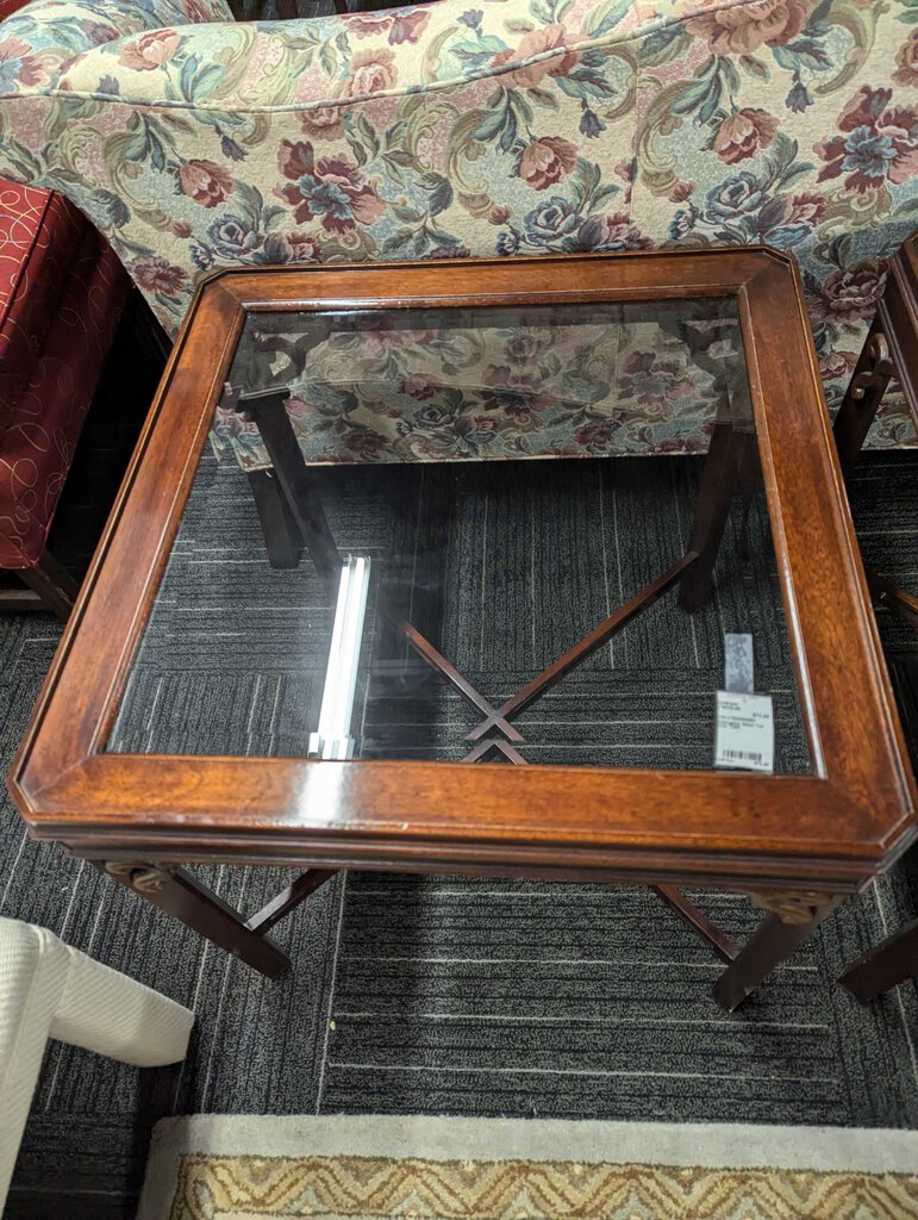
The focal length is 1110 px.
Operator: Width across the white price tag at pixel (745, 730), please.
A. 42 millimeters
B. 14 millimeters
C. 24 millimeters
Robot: A.
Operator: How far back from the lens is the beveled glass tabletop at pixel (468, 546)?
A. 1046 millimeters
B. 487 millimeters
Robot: A.
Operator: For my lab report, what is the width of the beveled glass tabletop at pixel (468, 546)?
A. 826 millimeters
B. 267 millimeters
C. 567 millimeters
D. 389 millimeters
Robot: C.
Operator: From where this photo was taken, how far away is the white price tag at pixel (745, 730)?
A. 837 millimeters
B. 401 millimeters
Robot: A.
